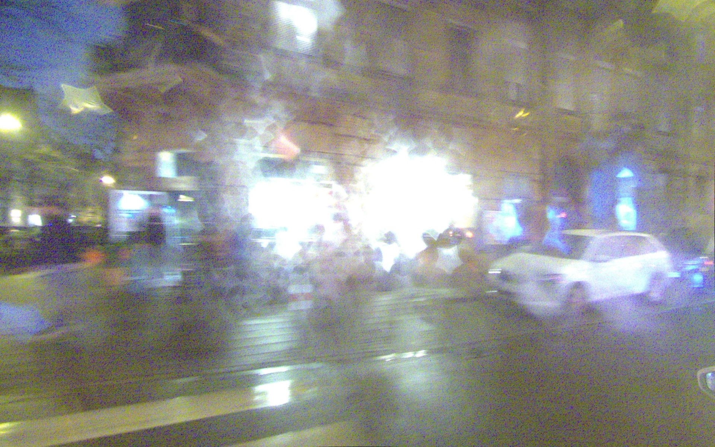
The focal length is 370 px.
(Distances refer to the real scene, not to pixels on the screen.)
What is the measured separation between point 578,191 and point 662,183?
6403 mm

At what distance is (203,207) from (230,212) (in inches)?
69.7

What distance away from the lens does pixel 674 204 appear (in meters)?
16.6

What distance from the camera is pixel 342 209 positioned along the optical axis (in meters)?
9.46

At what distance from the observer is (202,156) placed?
27.5ft

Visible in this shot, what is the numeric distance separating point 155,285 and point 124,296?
2.98ft

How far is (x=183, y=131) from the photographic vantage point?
8.81 meters

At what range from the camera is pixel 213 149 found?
8214 mm

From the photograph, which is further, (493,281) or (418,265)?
(418,265)

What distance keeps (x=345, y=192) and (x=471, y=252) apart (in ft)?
15.0

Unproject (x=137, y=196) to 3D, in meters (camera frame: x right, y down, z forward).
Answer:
(-5.33, -0.67, 8.76)

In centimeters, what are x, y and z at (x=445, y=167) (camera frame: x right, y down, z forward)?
(258, -169, 1104)

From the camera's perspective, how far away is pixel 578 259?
22.1 feet

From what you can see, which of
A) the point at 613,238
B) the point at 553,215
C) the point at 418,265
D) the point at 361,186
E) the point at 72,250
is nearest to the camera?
the point at 72,250

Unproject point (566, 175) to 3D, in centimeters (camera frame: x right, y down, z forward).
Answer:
(787, -186, 1394)

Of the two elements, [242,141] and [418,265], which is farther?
[418,265]

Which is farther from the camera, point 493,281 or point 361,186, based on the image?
point 361,186

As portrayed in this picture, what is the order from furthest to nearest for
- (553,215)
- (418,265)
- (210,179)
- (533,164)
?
(553,215) > (533,164) > (418,265) > (210,179)

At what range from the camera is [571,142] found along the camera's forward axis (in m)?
13.3

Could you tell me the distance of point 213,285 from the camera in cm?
810

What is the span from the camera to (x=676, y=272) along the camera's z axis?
899 centimetres

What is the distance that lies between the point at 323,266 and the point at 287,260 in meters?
0.91

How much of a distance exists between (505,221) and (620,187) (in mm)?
5989
